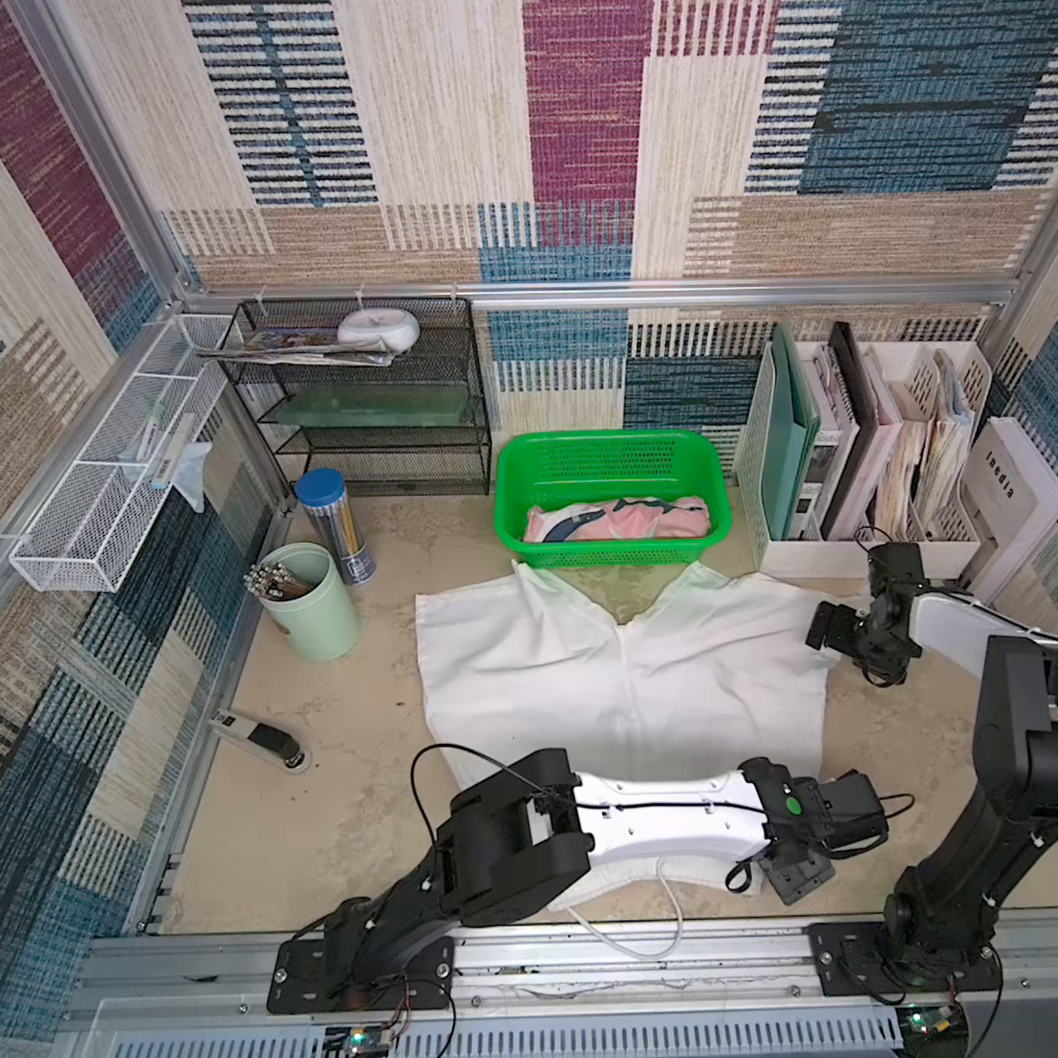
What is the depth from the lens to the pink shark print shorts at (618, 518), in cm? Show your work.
True size: about 29.7 cm
Edges: (526, 522), (709, 514)
Apparent size = sqrt((709 - 526)^2 + (522 - 514)^2) = 183 px
Focal length: about 670 px
Distance from the camera = focal length * true size / apparent size = 670 * 29.7 / 183 = 108.7 cm
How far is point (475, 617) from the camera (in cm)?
105.0
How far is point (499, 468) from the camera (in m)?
1.129
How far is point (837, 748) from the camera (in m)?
0.916
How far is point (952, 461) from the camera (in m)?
0.999
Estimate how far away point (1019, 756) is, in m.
0.497
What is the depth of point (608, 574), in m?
1.103
